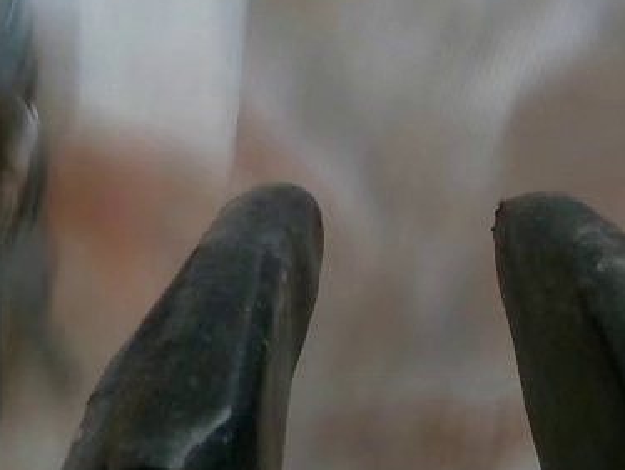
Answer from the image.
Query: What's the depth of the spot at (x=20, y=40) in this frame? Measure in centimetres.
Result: 13.7
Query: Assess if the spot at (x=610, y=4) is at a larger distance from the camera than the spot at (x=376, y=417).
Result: No.
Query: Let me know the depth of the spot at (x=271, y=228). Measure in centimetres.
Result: 8.0
